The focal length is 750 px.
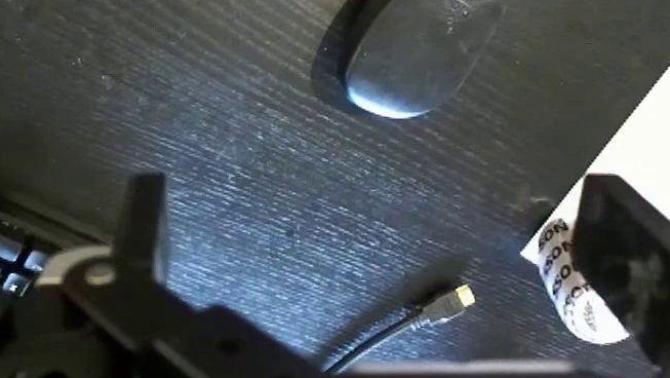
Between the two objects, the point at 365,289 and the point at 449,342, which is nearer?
the point at 365,289

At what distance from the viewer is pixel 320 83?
49.2cm

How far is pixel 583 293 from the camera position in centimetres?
51.6

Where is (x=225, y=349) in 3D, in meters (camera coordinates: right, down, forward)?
(-0.013, 0.019, 0.092)

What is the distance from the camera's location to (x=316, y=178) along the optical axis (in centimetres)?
51.9

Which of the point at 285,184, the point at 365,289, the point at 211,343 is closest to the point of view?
the point at 211,343

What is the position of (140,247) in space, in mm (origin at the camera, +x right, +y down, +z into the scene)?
(-33, 10, 126)

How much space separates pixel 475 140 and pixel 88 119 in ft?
0.866

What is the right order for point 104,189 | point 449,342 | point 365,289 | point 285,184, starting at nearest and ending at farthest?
point 104,189 → point 285,184 → point 365,289 → point 449,342

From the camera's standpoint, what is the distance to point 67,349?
0.109 m

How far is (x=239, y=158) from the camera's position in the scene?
49.9 centimetres

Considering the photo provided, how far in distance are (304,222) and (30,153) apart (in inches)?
7.52

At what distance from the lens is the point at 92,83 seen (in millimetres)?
452

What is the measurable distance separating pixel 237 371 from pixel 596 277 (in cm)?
10.0

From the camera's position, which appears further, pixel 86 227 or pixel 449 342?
pixel 449 342

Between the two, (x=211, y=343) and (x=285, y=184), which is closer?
(x=211, y=343)

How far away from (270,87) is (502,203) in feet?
0.640

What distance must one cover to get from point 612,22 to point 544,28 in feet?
0.158

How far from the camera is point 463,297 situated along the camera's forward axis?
0.577 m

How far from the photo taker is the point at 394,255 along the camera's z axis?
22.08 inches

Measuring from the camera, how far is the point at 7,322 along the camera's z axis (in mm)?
105

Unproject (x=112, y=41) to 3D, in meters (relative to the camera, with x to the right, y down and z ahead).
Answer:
(-0.137, -0.090, 0.445)

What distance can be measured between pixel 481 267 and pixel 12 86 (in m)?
0.357
